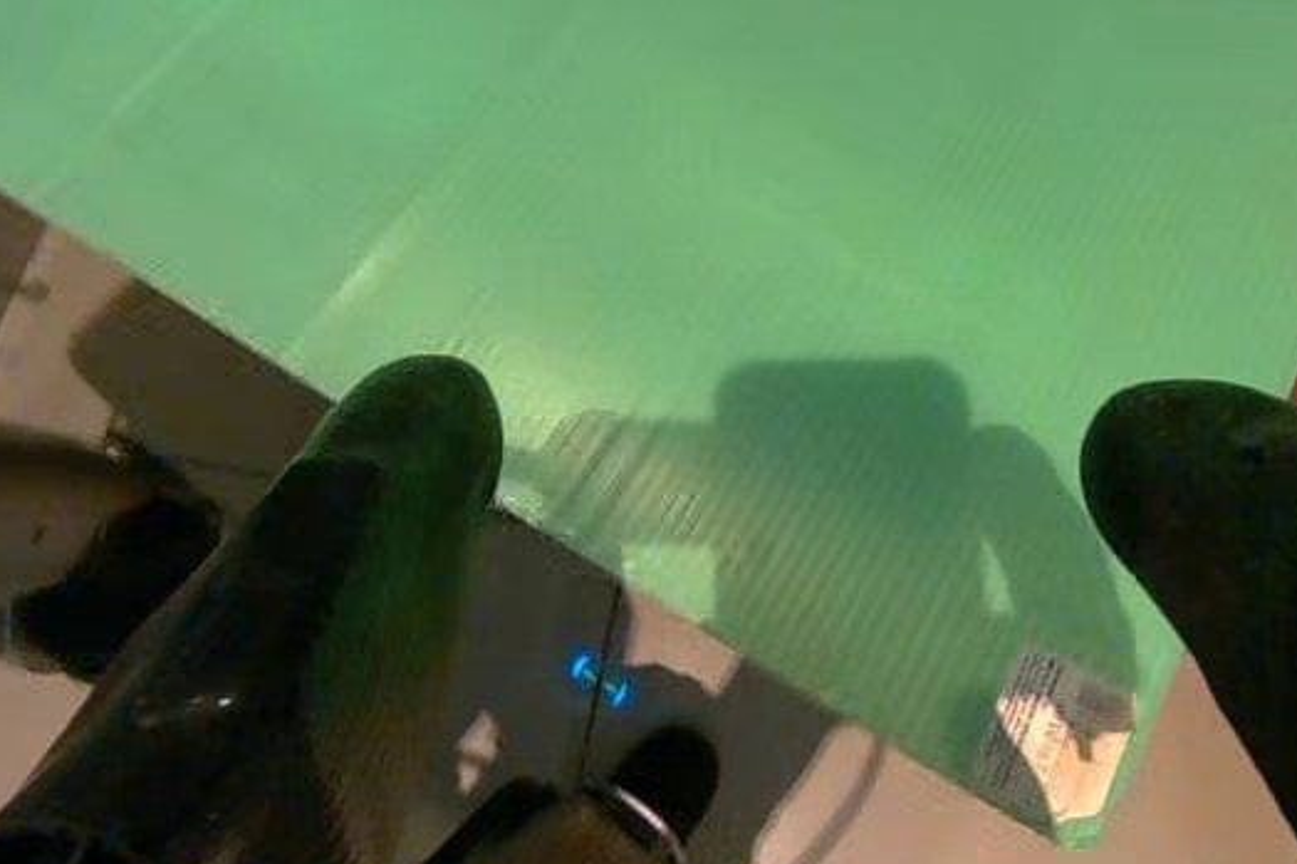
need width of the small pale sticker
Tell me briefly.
A gripper closing on the small pale sticker needs an opening of about 22 millimeters.
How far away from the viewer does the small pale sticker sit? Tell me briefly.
In this image, the depth of the small pale sticker is roughly 180 millimeters.
